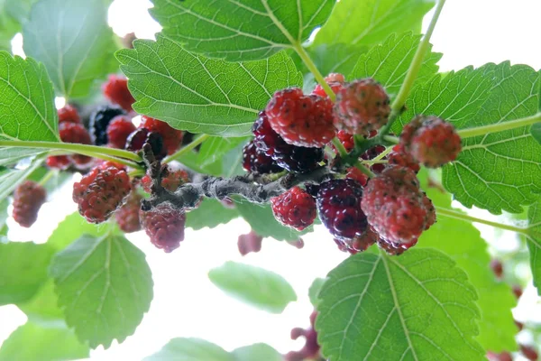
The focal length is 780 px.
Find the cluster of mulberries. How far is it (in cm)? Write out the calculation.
Pixel: (353, 189)
Edge pixels: (258, 117), (433, 206)
Span in pixels = sqrt((433 - 258)^2 + (206 - 117)^2) = 196 px
Physical span ≈ 4.6 cm
Depth = focal length * physical span / span in pixels = 780 * 4.6 / 196 = 18.3 cm
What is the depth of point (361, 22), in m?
0.308
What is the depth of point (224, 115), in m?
0.214
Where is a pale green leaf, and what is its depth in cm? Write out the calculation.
Pixel: (203, 87)
Edge pixels: (127, 76), (300, 85)
Span in pixels = sqrt((300 - 127)^2 + (85 - 76)^2) = 173 px
Physical span ≈ 4.7 cm
Depth = focal length * physical span / span in pixels = 780 * 4.7 / 173 = 21.2 cm
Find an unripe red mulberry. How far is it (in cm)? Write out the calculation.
Pixel: (301, 117)
Edge pixels: (269, 102), (334, 134)
Span in pixels = sqrt((334 - 269)^2 + (134 - 102)^2) = 72 px
Physical span ≈ 1.7 cm
Depth = focal length * physical span / span in pixels = 780 * 1.7 / 72 = 18.4 cm
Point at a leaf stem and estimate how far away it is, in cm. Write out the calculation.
Pixel: (478, 220)
Edge pixels: (435, 209), (527, 232)
Span in pixels = sqrt((527 - 435)^2 + (232 - 209)^2) = 95 px
Physical span ≈ 2.8 cm
Depth = focal length * physical span / span in pixels = 780 * 2.8 / 95 = 23.0 cm
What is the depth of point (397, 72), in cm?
22.5
